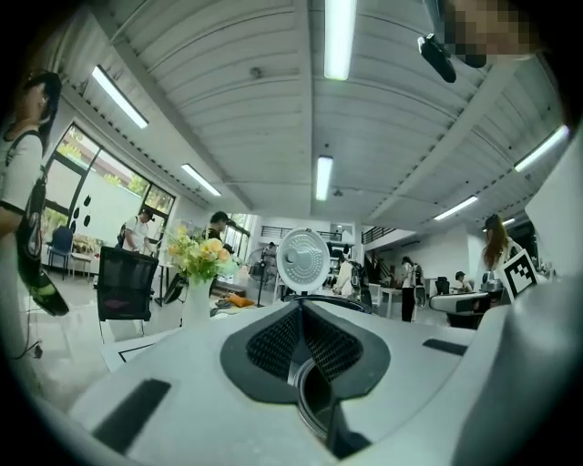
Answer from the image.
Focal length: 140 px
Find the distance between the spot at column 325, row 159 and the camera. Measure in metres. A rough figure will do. ~1.72 m
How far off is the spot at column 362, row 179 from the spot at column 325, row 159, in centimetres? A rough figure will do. ~121 cm
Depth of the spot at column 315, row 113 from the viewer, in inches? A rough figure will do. ~55 in
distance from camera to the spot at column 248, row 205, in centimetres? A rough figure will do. ~407 cm
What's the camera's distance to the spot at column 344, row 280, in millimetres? ~2195 mm
